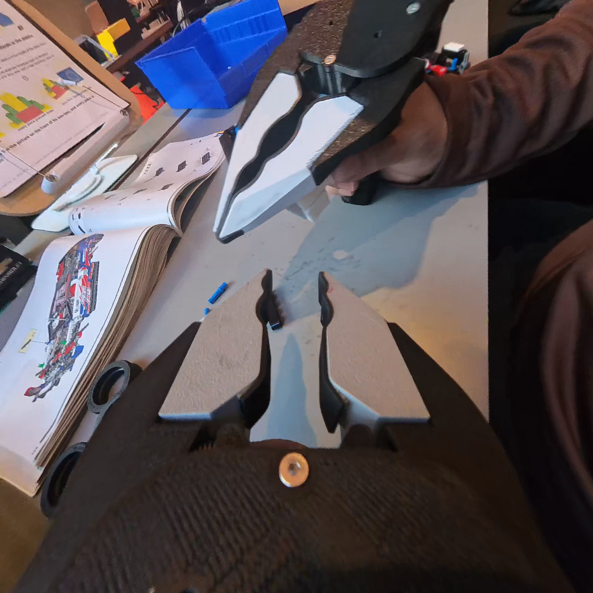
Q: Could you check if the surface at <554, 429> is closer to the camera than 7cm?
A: Nope
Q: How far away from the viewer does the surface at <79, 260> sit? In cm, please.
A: About 29.4cm
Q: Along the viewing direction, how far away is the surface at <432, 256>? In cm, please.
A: About 18.6cm
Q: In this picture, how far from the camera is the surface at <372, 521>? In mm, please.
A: About 43mm
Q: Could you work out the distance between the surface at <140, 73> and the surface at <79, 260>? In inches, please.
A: About 85.6in
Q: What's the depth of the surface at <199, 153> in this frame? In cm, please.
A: About 43.7cm
